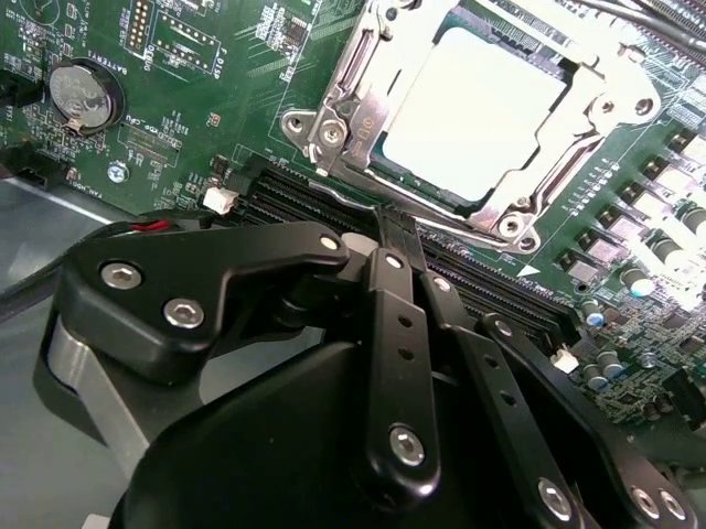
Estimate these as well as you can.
is the camera less than 6 cm away from the spot at (440, 313)
Write 1 for yes and 0 for no.
Answer: 0
How far is it from the spot at (409, 155) over to the spot at (646, 158) in centimeters?
Answer: about 7.8 cm
How far off is the spot at (666, 332) from the spot at (629, 353) in centimeters?
Answer: about 1.7 cm
How far from the camera would you say the spot at (646, 158) is in centimeters?
Answer: about 14.2 cm
